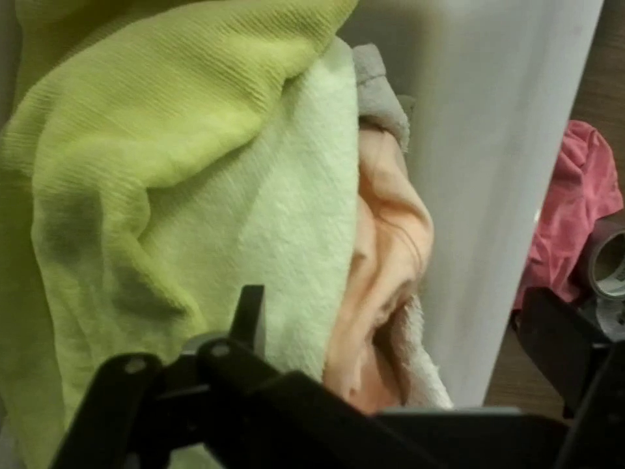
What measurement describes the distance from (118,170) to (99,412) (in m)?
0.090

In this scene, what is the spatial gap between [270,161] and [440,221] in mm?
83

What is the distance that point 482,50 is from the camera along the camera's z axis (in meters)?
0.207

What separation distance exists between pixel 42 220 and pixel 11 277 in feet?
0.195

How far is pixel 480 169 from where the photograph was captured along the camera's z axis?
0.198 m

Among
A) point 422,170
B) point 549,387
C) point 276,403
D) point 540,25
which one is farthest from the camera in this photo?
point 549,387

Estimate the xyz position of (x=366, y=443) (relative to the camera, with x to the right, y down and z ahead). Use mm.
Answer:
(9, 34, 77)

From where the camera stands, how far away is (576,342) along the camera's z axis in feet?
0.421

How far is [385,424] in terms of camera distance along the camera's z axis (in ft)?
0.293

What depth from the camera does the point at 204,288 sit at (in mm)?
184

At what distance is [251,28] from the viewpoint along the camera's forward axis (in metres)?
0.177

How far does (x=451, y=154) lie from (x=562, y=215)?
1.264 feet

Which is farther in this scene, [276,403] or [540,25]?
[540,25]

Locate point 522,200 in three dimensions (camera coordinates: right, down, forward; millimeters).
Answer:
(80, -13, 184)

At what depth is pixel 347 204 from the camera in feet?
0.583

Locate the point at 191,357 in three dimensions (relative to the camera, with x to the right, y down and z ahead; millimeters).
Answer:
(-31, 31, 120)

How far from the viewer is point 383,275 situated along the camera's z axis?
7.30 inches

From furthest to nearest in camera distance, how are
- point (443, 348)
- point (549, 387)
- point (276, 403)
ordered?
point (549, 387), point (443, 348), point (276, 403)

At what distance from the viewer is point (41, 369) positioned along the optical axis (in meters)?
0.238

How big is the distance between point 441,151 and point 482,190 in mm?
37

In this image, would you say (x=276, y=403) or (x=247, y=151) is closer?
(x=276, y=403)

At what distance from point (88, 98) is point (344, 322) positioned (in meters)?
0.130

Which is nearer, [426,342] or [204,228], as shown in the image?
[204,228]
